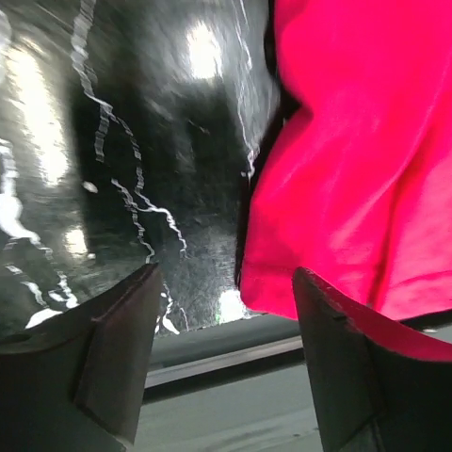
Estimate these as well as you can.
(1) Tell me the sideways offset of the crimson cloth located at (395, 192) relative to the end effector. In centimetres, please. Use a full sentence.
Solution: The side offset from the fingertips to the crimson cloth works out to 7.4 centimeters right.
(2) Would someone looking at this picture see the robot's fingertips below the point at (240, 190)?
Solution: Yes.
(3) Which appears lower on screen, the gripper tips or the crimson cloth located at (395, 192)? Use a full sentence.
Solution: The gripper tips are lower in the photo.
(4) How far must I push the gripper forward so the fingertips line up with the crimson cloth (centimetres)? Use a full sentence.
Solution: Looking down the gripper's axis, the fingertips are behind the crimson cloth by 3.7 centimeters.
